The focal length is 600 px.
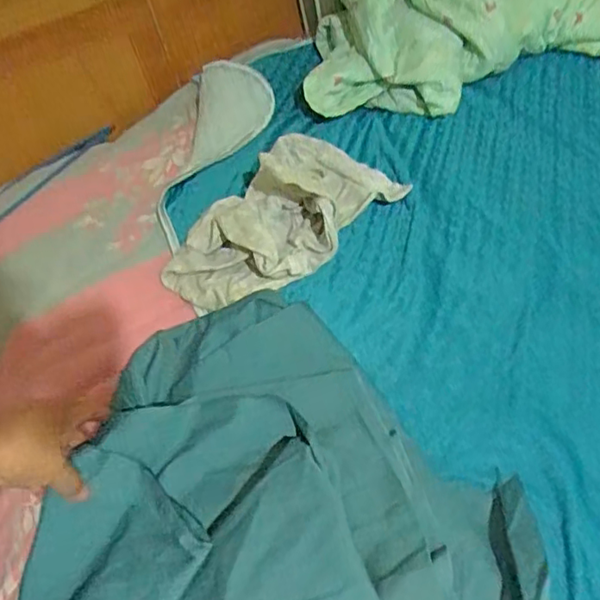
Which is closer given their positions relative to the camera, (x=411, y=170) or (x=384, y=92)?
(x=411, y=170)

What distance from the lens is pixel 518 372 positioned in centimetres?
60.0

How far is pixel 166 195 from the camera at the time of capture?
805 mm

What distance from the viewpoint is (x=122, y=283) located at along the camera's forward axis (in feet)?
2.478

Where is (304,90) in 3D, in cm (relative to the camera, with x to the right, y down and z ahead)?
(0.7, -30.5, 87.8)

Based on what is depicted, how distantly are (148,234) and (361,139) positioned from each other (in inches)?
13.01

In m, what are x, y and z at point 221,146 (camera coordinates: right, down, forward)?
(-0.121, -0.234, 0.923)

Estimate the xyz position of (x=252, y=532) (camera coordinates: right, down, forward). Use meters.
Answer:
(-0.038, 0.184, 0.478)

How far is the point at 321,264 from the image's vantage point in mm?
686

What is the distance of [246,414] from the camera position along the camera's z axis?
1.855ft

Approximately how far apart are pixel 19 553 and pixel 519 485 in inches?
19.43

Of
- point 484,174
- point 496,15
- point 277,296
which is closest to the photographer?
point 277,296

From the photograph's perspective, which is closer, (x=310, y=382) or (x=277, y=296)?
(x=310, y=382)

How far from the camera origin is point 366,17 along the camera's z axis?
2.905ft

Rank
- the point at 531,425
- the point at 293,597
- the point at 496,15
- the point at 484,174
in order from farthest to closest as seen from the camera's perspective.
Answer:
1. the point at 496,15
2. the point at 484,174
3. the point at 531,425
4. the point at 293,597

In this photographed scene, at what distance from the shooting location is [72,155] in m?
1.031

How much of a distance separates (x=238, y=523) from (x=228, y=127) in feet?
2.038

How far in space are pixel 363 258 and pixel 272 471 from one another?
0.295 meters

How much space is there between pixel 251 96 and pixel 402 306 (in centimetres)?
45.8

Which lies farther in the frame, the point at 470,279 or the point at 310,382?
the point at 470,279

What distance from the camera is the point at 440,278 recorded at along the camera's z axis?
669mm

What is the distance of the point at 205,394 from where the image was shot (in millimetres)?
574

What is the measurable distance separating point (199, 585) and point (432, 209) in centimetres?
49.8
